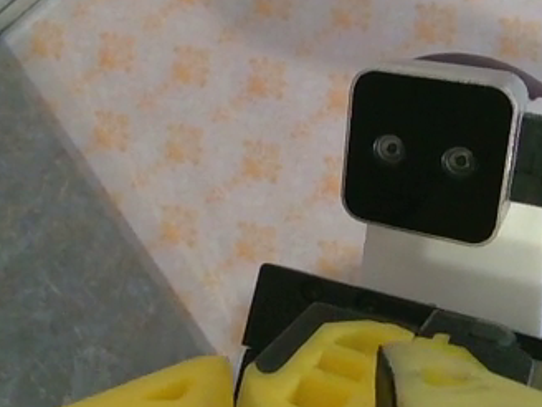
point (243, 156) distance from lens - 751mm.
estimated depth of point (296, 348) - 137mm.
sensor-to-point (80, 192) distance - 692mm.
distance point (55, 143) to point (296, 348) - 635mm.
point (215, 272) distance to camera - 763mm.
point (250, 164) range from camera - 749mm.
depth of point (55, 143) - 717mm.
